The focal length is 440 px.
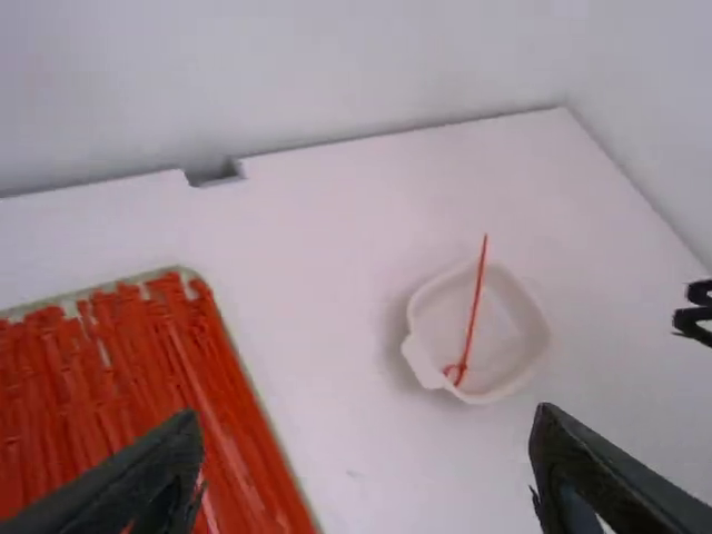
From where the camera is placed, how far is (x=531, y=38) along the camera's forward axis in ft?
2.288

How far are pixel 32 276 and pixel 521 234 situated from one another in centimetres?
61.4

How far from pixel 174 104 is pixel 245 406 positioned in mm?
313

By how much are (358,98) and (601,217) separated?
501 mm

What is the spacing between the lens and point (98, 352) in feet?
1.185

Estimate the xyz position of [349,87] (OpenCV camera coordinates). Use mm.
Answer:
(-21, -240, 565)

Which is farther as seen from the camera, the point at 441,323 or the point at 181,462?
the point at 441,323

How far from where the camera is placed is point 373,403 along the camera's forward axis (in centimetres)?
44.2

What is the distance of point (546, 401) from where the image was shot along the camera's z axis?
52.8 cm

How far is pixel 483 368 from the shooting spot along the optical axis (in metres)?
0.513

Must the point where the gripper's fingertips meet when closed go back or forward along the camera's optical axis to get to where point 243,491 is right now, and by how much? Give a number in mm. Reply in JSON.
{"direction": "forward", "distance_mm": 256}

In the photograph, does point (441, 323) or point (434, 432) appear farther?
point (441, 323)

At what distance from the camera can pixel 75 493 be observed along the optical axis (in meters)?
0.060

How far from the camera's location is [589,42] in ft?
2.676

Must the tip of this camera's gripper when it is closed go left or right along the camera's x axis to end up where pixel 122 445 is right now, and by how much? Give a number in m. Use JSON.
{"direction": "left", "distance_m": 0.190}

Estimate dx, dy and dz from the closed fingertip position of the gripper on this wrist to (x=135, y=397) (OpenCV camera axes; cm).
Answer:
(-19.0, 7.0, 26.0)

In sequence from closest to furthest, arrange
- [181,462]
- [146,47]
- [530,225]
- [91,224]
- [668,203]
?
[181,462], [146,47], [91,224], [530,225], [668,203]

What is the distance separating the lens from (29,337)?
0.347 m

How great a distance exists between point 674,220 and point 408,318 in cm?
71.7

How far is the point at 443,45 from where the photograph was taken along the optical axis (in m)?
0.597

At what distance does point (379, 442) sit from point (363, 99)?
17.48 inches

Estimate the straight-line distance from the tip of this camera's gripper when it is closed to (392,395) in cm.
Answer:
37.4

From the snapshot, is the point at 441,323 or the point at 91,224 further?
the point at 441,323

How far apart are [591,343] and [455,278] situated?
0.240 metres

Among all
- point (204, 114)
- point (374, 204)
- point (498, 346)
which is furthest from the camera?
point (374, 204)

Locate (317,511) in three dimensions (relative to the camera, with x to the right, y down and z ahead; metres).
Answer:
(-0.042, 0.208, 0.374)

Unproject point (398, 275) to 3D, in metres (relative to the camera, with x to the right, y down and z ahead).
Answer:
(0.041, 0.005, 0.539)
